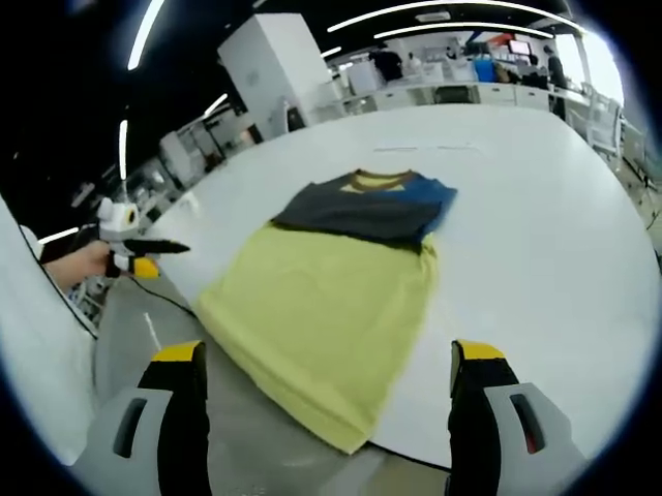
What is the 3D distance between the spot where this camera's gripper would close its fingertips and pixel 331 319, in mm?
113

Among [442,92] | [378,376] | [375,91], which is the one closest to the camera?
[378,376]

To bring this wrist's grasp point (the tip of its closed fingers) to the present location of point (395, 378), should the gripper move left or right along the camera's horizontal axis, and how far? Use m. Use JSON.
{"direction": "right", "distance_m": 0.050}

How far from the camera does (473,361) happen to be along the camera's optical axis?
0.213ft

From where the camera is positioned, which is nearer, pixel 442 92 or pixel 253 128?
pixel 442 92

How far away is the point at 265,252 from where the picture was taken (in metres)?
0.38

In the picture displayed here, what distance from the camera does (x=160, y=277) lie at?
52.5cm

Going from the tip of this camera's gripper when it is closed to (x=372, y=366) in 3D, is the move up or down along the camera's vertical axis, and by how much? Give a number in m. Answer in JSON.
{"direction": "down", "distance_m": 0.054}

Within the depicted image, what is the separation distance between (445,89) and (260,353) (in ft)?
11.62

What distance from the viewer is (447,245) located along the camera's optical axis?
246 millimetres

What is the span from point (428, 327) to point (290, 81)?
3.13 m

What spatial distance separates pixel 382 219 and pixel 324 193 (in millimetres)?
174

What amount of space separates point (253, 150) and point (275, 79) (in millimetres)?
1794

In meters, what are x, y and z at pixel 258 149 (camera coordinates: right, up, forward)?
(-0.496, 0.715, 1.415)

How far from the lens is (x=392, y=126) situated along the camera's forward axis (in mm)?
687

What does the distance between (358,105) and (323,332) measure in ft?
10.63

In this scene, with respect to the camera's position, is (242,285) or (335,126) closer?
(242,285)

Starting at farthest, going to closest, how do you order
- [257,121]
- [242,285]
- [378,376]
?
[257,121], [242,285], [378,376]

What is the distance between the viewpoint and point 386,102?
6.481 feet

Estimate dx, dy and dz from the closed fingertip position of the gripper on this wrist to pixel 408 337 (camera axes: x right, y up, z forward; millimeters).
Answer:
(66, -29, 60)

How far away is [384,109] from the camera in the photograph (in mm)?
2043

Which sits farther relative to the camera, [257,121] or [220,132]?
[220,132]

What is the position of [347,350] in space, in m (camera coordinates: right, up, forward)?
(0.020, -0.102, 0.203)

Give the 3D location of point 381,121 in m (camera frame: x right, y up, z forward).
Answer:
(0.228, 0.538, 0.799)

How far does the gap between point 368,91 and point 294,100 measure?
1036 millimetres

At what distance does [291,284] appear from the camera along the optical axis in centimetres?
30.1

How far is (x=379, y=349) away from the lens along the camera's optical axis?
19.1 cm
